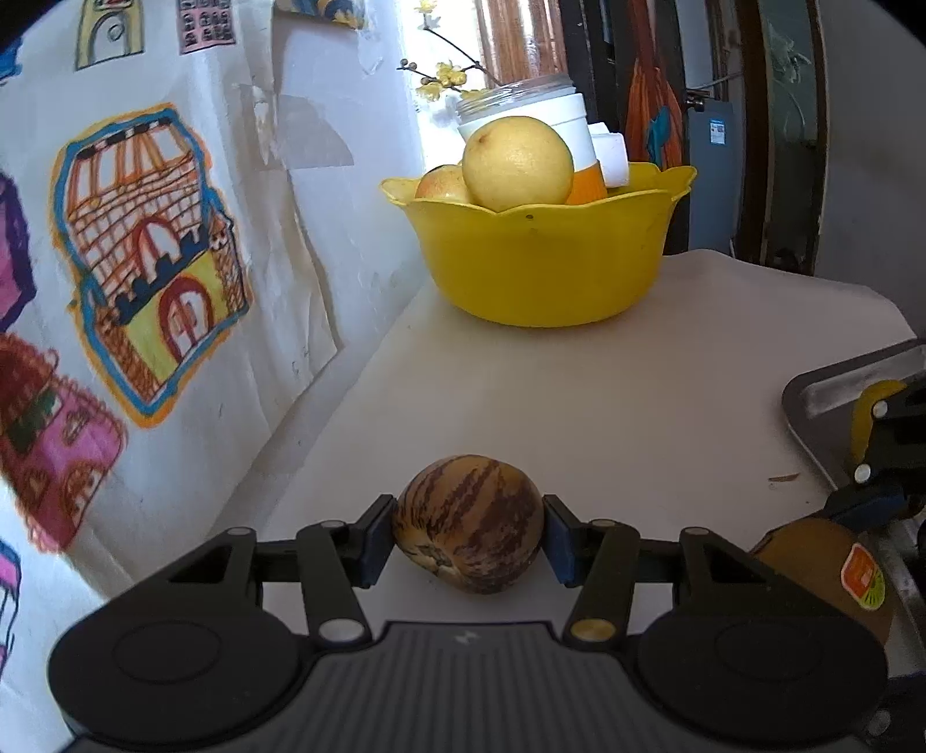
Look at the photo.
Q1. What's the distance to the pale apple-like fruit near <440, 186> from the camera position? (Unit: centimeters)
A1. About 21.9 cm.

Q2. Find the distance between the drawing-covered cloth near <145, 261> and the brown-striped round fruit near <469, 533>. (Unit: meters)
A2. Around 0.140 m, point to point.

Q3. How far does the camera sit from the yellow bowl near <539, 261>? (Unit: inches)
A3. It's roughly 8.7 in from the lens.

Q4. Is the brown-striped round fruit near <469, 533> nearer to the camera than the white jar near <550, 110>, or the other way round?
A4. The brown-striped round fruit, by the look of it.

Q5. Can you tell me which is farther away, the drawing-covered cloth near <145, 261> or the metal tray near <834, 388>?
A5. That's the metal tray.

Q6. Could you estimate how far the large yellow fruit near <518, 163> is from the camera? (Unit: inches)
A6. Maybe 6.9 in.

